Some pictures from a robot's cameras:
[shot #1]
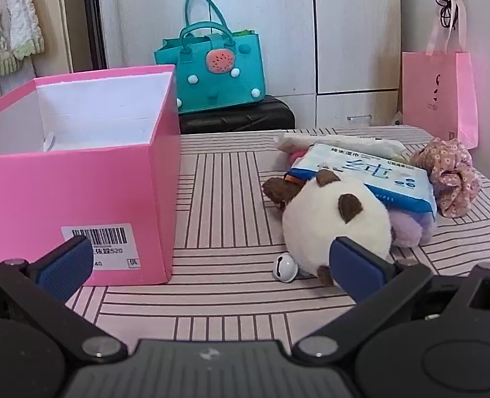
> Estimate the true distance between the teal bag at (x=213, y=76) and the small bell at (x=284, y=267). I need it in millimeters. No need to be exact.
800 mm
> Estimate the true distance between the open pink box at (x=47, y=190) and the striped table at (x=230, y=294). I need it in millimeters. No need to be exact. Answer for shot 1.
137 mm
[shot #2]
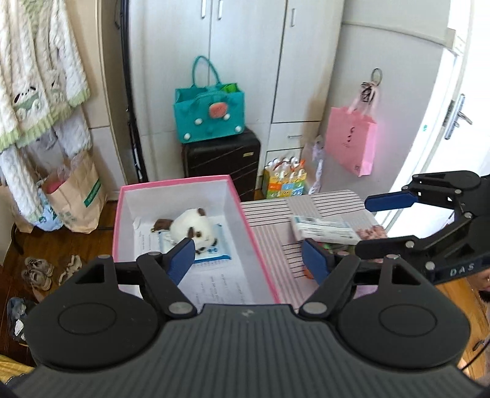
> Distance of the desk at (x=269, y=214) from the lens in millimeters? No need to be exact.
492 mm
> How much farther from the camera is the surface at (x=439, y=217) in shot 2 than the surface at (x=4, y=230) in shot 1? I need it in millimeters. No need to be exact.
888 mm
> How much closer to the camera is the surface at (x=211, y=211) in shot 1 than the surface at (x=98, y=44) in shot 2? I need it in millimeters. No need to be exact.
360 mm
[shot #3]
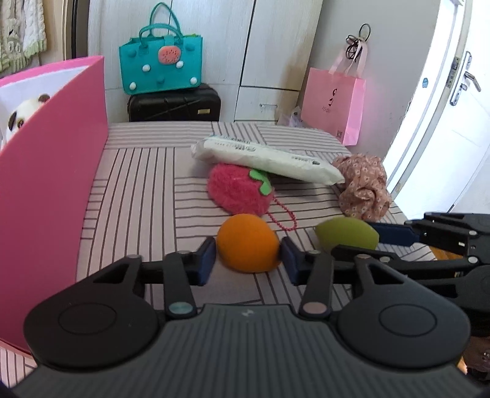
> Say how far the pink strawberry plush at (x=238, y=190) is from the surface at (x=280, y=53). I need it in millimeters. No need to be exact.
989 mm
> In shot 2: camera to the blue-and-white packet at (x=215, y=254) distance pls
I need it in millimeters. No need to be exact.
383 mm
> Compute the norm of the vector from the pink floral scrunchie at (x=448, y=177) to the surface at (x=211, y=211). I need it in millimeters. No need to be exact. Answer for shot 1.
224 mm
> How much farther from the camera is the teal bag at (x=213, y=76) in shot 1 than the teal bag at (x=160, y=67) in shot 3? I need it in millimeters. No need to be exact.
298 mm
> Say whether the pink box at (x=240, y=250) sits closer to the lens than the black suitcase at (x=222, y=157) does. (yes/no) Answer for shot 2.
Yes
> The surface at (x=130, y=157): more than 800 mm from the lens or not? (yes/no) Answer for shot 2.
Yes
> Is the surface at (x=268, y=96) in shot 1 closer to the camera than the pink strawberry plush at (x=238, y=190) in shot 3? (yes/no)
No
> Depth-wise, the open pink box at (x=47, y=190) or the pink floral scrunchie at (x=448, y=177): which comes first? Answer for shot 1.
The open pink box
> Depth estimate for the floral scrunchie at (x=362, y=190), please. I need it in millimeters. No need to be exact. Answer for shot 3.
196 mm
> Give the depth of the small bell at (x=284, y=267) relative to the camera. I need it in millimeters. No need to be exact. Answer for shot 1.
251 mm
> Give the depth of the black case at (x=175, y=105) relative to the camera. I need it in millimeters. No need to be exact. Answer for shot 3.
723 mm
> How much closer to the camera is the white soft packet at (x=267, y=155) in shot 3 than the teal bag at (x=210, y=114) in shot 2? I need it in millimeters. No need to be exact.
658 mm
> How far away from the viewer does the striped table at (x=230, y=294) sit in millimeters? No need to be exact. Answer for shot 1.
247 mm
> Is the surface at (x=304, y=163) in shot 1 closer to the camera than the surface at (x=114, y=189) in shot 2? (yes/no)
Yes
